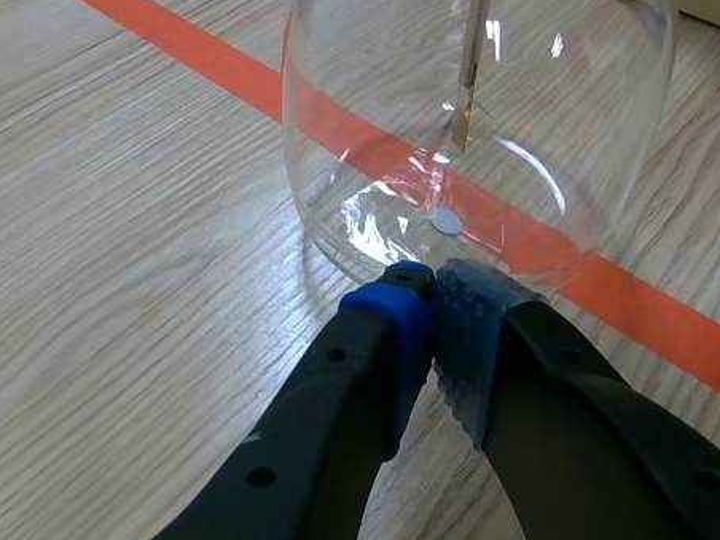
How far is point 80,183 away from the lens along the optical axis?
20.5cm

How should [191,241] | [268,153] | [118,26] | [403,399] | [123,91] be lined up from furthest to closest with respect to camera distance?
[118,26] > [123,91] > [268,153] > [191,241] > [403,399]

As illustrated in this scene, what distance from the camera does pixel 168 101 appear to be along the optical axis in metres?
0.229

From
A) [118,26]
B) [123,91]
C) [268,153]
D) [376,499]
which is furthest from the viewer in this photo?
[118,26]

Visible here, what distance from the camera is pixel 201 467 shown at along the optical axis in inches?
5.85

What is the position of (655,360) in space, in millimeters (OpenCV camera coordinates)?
(78, 24, 162)

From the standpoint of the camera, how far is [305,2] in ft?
0.446

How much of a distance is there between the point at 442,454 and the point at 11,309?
0.124 m

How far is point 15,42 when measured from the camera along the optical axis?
0.253 meters

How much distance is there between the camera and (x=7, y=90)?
235 mm

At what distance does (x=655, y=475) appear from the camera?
6.7 centimetres

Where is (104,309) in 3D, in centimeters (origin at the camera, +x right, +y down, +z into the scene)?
(-7.1, 1.1, 17.6)

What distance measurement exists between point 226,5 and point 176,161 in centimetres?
9.5

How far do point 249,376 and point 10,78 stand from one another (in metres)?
0.162

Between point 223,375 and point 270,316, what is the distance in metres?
0.020

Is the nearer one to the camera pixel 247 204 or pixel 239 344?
pixel 239 344

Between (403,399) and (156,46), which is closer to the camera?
(403,399)

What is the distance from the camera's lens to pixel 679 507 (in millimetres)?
62

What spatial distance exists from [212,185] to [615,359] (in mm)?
132

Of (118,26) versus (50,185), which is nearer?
(50,185)

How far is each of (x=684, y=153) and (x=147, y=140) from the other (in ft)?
0.602

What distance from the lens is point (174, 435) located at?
154 millimetres

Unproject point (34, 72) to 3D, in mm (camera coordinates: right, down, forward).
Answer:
(-124, -75, 241)
